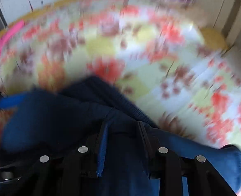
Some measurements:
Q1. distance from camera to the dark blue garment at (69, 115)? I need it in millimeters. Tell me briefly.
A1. I'd say 126 mm.

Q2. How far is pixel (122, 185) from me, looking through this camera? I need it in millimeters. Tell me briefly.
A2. 100 mm, roughly.

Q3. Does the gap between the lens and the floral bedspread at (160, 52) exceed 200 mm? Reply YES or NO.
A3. YES.

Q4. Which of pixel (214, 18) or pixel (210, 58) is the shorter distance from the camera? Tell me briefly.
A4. Pixel (210, 58) sits closer.

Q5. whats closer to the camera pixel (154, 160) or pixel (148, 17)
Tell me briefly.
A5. Pixel (154, 160) is in front.

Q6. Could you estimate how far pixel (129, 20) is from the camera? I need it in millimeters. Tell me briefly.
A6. The camera is 263 mm from pixel (129, 20).

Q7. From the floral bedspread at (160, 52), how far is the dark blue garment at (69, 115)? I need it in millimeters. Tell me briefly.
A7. Close to 231 mm.

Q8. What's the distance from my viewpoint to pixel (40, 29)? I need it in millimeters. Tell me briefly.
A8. Pixel (40, 29) sits about 269 mm away.

